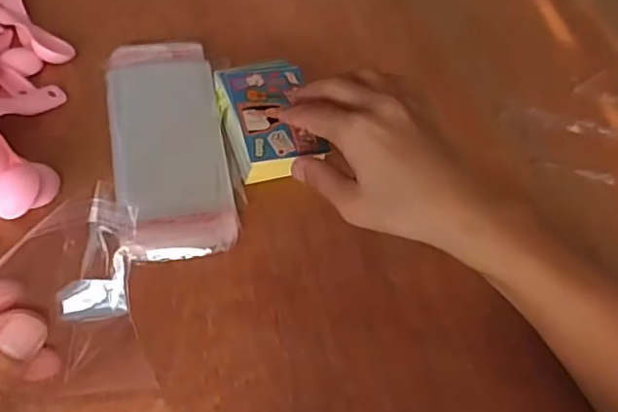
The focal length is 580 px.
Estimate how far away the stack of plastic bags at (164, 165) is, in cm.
45.6
